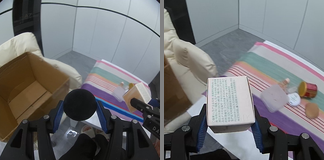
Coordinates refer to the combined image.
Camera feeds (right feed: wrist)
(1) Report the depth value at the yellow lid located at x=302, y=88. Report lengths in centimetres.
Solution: 36.8 cm.
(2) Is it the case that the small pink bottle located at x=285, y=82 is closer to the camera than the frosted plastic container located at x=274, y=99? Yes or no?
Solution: no
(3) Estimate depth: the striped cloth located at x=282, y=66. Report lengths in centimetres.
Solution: Roughly 48.2 cm.
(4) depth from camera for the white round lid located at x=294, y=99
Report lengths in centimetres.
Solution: It's 36.1 cm away.
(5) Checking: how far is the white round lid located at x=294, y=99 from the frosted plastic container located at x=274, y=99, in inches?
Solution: It's about 3.2 in.
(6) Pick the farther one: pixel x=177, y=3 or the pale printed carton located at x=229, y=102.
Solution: Pixel x=177, y=3.
